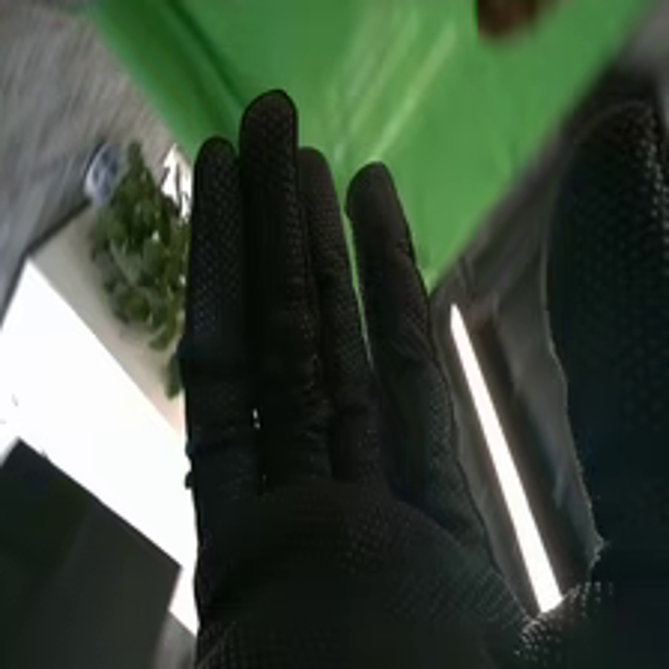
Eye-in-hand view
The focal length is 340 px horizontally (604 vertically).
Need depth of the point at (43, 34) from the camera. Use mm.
1611 mm.

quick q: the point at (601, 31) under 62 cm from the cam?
No.

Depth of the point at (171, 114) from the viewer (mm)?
1287 mm.

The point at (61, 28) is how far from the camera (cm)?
169.9 cm.

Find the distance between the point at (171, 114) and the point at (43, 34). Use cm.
90.6 cm.

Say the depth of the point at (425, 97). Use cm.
132.2 cm.

